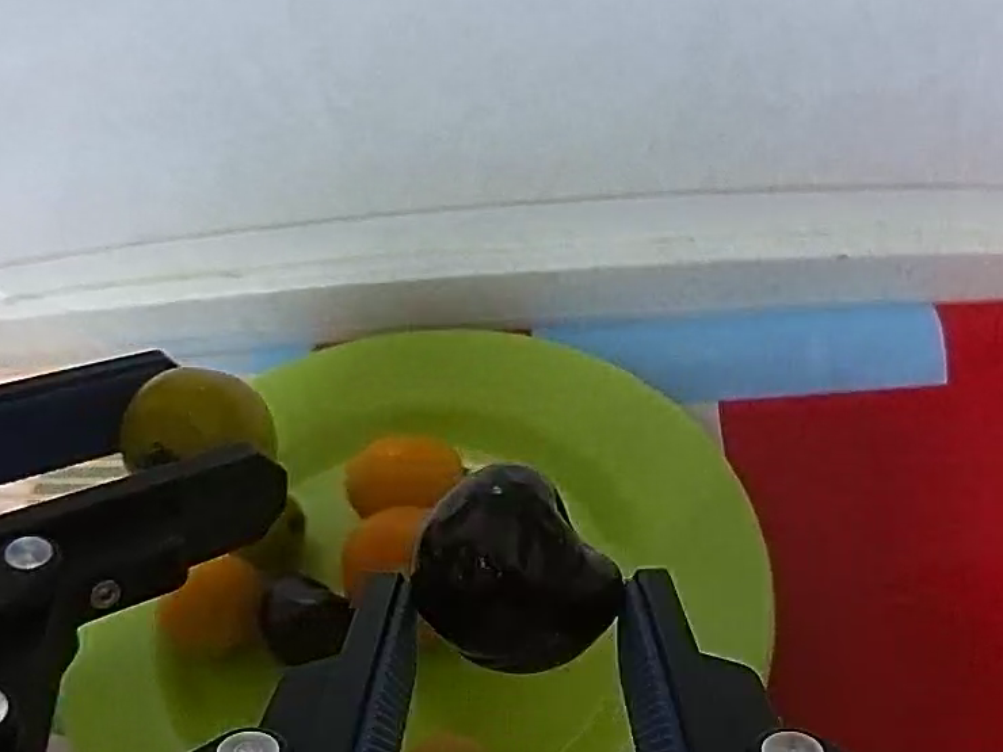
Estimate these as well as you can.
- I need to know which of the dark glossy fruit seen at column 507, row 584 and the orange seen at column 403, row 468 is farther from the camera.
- That's the orange.
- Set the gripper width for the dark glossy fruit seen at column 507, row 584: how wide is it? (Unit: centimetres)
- About 2.4 centimetres across.
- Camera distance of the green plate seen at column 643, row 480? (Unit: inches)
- It's roughly 10.1 inches from the lens.
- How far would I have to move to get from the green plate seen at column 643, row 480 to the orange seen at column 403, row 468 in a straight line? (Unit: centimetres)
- Around 7.4 centimetres, point to point.
